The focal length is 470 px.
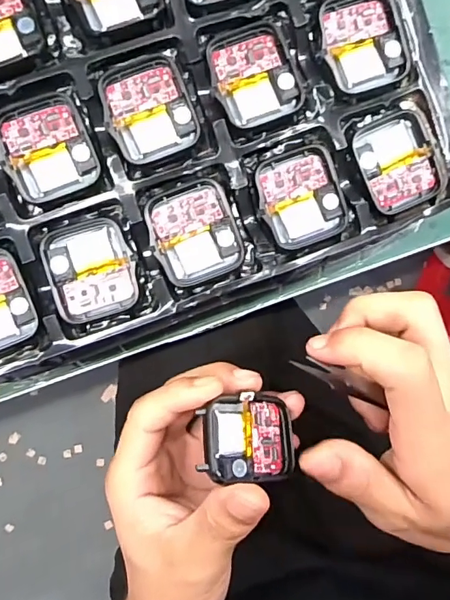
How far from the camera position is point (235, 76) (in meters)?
0.209

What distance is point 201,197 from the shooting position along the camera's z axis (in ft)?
0.678

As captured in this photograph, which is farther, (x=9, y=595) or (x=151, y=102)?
(x=9, y=595)

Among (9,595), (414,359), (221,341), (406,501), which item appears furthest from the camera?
(9,595)

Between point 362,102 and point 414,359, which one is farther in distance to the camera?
point 362,102

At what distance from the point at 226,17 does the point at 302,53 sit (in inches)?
1.49

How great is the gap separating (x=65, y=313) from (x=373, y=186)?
153mm

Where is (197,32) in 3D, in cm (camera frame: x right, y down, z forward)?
(-1.2, -11.8, 20.5)

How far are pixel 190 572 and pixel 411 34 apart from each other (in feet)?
0.850

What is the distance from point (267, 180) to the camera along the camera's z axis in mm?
213

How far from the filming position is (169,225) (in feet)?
0.681

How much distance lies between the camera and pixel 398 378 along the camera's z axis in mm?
184

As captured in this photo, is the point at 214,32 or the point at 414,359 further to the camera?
the point at 214,32

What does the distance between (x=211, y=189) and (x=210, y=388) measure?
0.087m

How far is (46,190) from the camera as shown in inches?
8.10

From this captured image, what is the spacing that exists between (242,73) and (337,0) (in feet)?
0.174

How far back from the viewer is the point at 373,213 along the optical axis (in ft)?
0.710

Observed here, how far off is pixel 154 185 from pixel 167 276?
4.2cm

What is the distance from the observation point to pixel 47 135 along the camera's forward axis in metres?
0.204

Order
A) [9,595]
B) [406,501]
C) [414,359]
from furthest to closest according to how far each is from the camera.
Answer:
[9,595] > [406,501] > [414,359]

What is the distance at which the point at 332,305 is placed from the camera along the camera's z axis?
40.13 inches

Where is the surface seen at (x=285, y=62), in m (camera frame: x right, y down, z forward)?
(0.028, -0.107, 0.210)

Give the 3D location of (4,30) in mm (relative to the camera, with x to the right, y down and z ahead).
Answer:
(-96, -117, 202)
